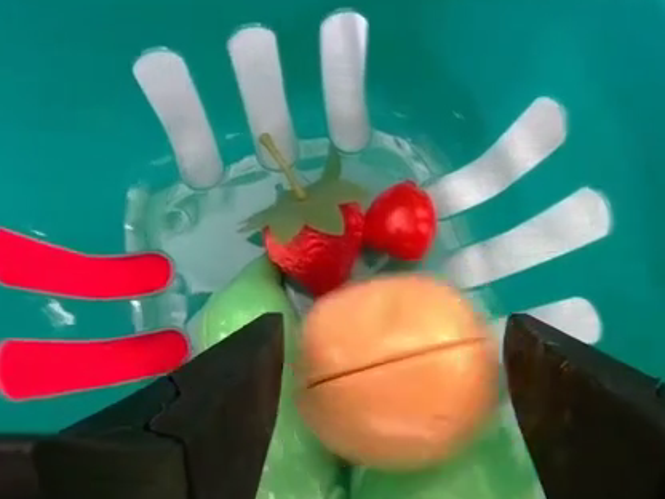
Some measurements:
Operator: With depth held fixed, what translation aligns the gripper with the red strawberry in centimeters? Round it. Number only. Count right and down as positive.
Robot: [-2, +0]
Operator: Tell me how far into the scene the round brown fruit at pixel (397, 371) sits, measured from the camera. Measure in centimeters. Round it. Number only.
Robot: 10
Operator: Gripper aimed at the small red fruit at pixel (397, 221), within 2 cm?
Robot: yes
Operator: Ignoring left-right and up-down, how far ahead of the fingers along the gripper's axis is the small red fruit at pixel (397, 221) in centimeters? Round it. Number only.
Robot: 6
